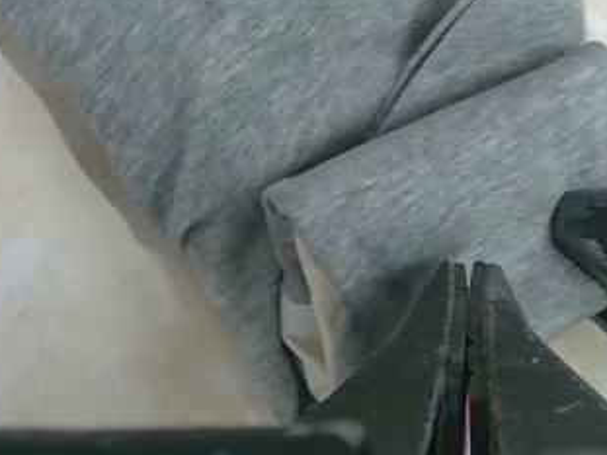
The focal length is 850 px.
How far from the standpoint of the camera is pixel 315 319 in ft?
0.518

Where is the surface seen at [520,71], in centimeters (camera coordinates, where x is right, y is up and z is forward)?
(4.7, 3.4, 17.6)

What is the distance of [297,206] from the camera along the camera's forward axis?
146 millimetres

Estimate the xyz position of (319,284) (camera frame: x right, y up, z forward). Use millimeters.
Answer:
(3, -10, 149)

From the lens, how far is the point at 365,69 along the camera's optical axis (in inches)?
6.53

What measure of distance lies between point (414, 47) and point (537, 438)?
0.360ft

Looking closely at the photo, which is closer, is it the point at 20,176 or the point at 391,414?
the point at 391,414

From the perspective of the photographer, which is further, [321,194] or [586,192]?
[586,192]

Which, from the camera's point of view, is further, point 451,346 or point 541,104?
point 541,104

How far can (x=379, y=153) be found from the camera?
154 millimetres

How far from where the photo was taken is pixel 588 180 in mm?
171

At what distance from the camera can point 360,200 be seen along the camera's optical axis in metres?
0.150

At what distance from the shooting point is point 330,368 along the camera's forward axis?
0.157 m

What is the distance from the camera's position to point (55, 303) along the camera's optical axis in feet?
0.511

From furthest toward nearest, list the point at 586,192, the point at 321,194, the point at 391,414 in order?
1. the point at 586,192
2. the point at 321,194
3. the point at 391,414

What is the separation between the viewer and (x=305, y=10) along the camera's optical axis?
16.2 centimetres

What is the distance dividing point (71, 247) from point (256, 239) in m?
0.032

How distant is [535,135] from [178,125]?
0.224 ft

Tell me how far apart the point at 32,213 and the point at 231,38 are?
45 mm

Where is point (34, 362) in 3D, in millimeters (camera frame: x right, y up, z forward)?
(-44, -22, 155)

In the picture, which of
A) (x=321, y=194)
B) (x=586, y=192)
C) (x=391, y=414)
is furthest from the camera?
(x=586, y=192)

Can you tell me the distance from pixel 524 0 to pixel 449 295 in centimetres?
7.9
